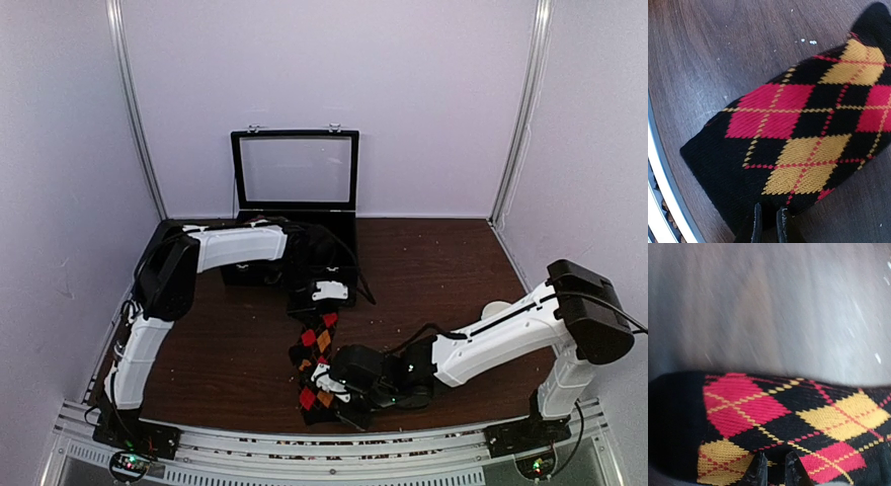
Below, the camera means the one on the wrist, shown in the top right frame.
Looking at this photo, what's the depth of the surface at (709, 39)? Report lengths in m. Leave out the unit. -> 0.110
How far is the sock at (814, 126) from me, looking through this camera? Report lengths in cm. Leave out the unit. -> 9.4
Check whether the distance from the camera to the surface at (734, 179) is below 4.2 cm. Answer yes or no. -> no
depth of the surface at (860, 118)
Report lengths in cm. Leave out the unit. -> 9.4
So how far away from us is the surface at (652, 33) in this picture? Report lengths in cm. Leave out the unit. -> 11.3
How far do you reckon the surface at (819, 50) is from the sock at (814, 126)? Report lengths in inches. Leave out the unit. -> 2.1
